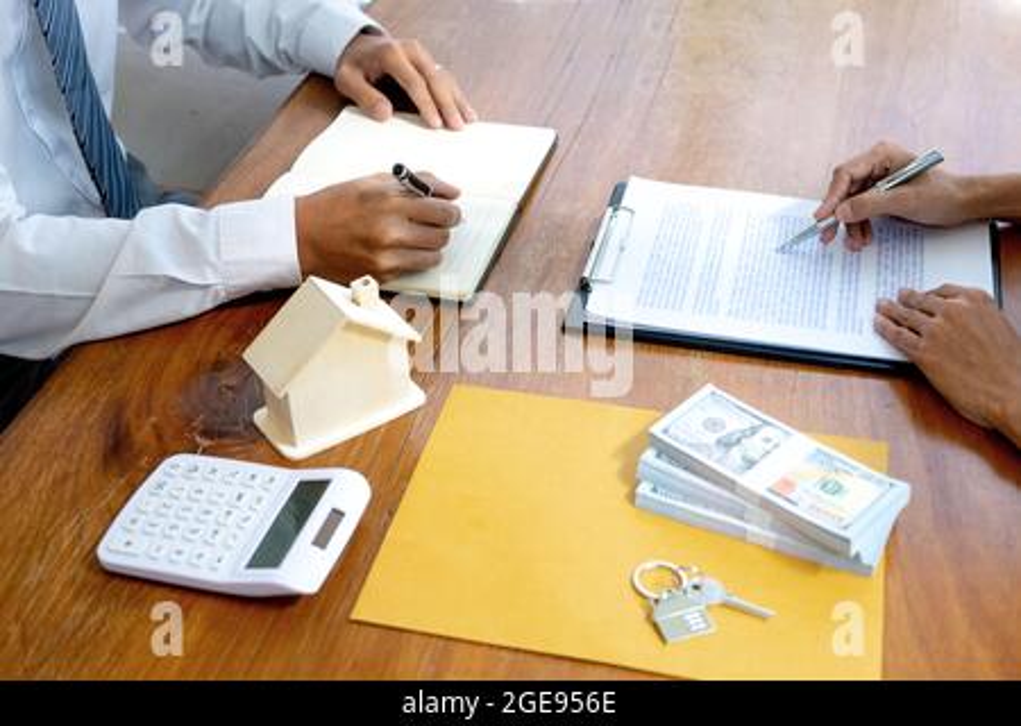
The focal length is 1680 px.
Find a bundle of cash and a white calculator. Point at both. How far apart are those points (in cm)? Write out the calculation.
Bundle of cash: pixel (768, 484), depth ≈ 101.4 cm
White calculator: pixel (237, 527), depth ≈ 101.4 cm
Offset across the image ≈ 32.2 cm
Depth offset = 101.4 − 101.4 = 0.0 cm
Distance = √(offset across the image² + depth offset²) = √(32.2² + 0.0²) = 32.2 cm
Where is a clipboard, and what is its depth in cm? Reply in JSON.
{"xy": [695, 341], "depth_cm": 116.6}
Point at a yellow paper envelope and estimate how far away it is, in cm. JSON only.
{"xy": [579, 550], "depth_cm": 102.1}
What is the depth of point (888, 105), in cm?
145.8
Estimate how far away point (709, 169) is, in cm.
136.5
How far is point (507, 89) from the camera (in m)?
1.496
